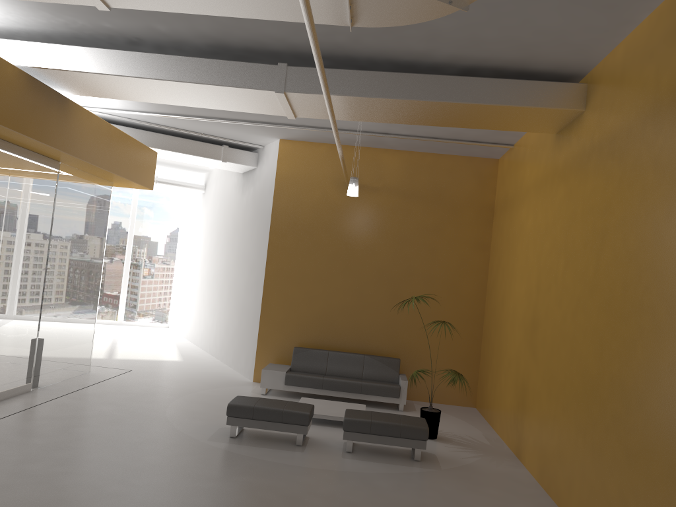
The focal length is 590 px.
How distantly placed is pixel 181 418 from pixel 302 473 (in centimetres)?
233

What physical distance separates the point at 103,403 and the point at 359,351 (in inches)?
175

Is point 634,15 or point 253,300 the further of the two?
point 253,300

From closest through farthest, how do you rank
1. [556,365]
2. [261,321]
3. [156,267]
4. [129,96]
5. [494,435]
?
[556,365] < [129,96] < [494,435] < [261,321] < [156,267]

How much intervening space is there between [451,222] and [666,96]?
6223 mm

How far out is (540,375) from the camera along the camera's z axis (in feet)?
22.5

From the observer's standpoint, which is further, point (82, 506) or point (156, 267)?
point (156, 267)

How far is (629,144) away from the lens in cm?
503

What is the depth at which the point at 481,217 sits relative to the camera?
34.8 ft

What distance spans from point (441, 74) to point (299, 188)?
4565 millimetres

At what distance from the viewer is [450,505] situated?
5576 millimetres

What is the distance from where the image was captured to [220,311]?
1305cm

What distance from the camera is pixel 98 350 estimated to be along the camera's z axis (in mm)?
12398

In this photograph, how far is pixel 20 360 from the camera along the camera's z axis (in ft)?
26.2

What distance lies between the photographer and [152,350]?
1319 cm

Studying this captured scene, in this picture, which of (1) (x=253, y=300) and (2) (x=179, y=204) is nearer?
(1) (x=253, y=300)

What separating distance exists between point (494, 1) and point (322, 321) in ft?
22.4

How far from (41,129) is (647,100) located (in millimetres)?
6506

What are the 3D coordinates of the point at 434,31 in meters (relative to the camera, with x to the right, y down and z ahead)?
(0.93, -2.14, 5.64)

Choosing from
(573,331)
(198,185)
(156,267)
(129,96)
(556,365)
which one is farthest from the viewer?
(156,267)

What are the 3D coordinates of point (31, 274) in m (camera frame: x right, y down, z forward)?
(-4.20, 0.29, 8.02)

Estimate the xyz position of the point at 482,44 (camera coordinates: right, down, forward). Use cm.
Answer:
(144, -208, 583)

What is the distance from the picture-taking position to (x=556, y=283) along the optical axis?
661 centimetres
